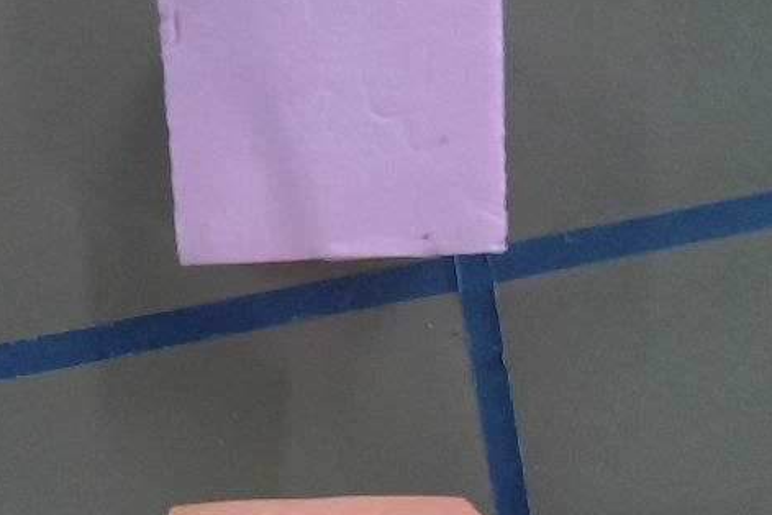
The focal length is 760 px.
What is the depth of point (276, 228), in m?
0.142
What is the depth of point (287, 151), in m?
0.140
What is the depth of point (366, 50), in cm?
13.8
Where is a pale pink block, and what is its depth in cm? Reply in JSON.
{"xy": [335, 51], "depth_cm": 13.8}
